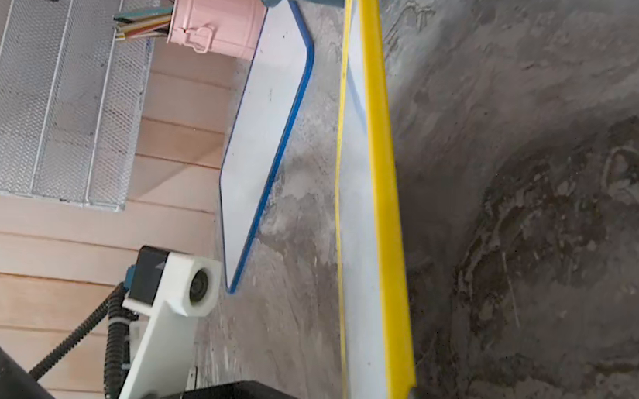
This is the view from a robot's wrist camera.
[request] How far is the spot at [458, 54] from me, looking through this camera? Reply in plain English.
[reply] The z-distance from the camera to the spot at [458, 54] is 0.253 metres.
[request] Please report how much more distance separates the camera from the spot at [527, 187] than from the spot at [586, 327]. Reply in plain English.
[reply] The extra depth of the spot at [527, 187] over the spot at [586, 327] is 0.028 metres.
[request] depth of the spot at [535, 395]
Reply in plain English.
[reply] The camera sees the spot at [535, 395] at a depth of 0.193 metres.
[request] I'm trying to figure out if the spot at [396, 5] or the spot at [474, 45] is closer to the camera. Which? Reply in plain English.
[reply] Of the spot at [396, 5] and the spot at [474, 45], the lower depth value goes to the spot at [474, 45].
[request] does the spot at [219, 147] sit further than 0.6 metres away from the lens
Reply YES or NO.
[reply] YES
